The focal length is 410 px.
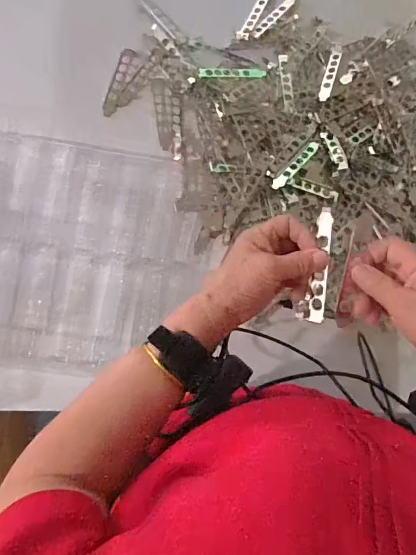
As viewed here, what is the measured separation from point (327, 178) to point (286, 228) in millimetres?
300

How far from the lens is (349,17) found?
0.762m

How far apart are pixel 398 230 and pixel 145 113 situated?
0.467m

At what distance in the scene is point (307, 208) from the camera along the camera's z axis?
0.663 metres

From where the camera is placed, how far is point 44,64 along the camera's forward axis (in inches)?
30.41

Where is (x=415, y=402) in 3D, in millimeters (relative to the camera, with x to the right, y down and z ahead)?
(220, 133, 423)

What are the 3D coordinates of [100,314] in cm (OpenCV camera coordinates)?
(-16.7, 5.8, 66.1)

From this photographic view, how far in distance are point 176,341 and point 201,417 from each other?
0.079 metres

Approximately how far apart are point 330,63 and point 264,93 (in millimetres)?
128

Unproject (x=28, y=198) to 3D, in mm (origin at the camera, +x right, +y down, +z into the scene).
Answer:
(-278, -122, 664)

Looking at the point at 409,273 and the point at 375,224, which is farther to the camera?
the point at 375,224

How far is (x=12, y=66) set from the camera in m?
0.749

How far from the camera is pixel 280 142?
667mm

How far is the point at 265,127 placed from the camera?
2.200 feet

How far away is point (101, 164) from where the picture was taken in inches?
26.18

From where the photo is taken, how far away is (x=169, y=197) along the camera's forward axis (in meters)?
0.678

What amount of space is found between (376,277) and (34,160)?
539mm

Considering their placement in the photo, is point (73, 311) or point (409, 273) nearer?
point (409, 273)

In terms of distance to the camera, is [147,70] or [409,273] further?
[147,70]

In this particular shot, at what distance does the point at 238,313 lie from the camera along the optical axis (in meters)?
0.400

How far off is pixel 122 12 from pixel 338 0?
0.410 meters
